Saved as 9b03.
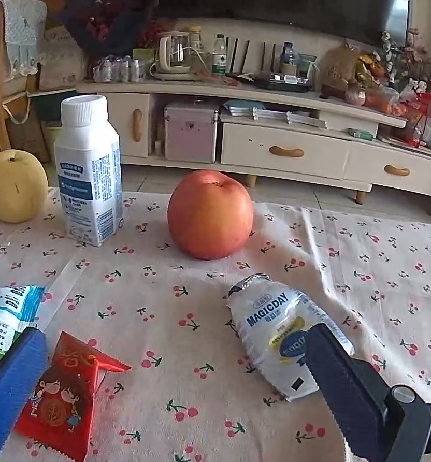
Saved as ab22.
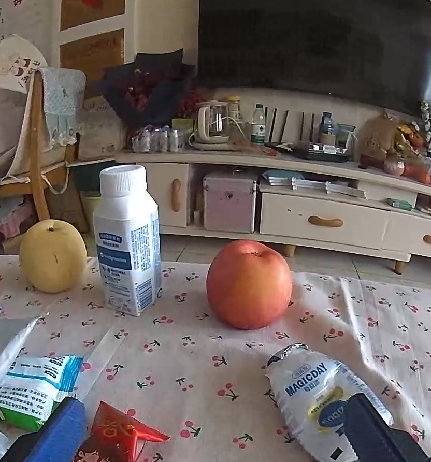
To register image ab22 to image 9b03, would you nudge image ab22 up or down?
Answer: up
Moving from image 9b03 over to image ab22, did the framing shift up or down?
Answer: up
